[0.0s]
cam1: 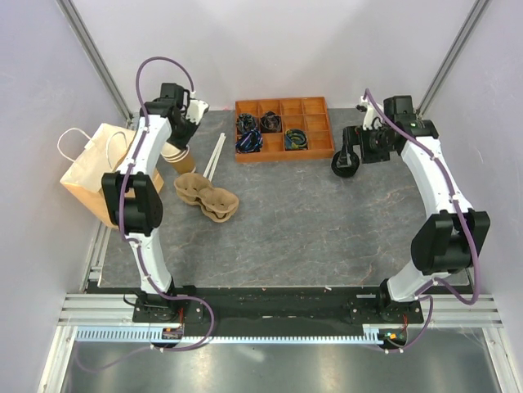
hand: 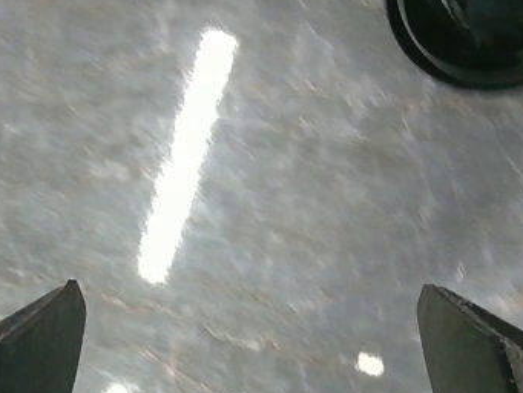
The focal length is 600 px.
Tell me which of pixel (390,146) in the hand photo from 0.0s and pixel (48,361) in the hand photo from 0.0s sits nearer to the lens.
pixel (48,361) in the hand photo from 0.0s

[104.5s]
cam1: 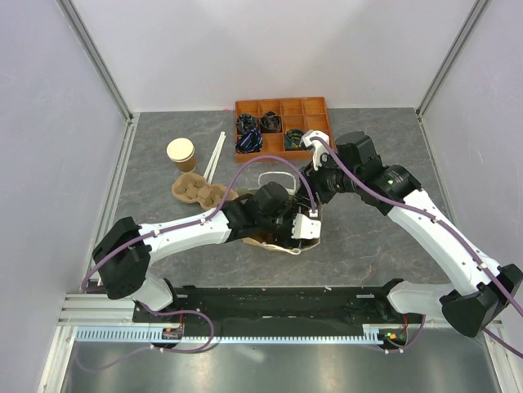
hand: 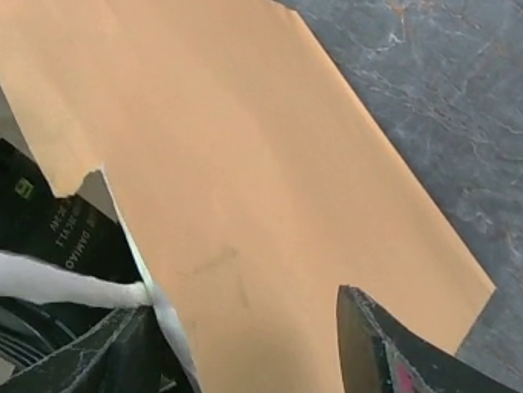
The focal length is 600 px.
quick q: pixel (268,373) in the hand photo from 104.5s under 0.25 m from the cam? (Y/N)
Y

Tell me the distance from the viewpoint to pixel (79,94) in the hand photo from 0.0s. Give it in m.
0.360 m

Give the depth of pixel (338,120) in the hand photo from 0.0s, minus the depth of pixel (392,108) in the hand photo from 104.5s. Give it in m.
-0.075 m

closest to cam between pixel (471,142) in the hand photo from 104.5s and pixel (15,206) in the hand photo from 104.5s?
pixel (15,206) in the hand photo from 104.5s

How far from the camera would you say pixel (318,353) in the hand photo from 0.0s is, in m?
0.350 m

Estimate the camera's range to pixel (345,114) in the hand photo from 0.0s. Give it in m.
0.319 m

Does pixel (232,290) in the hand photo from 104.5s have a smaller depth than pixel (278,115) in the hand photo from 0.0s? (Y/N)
Y

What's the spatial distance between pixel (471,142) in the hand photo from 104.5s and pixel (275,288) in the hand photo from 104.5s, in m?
0.242 m

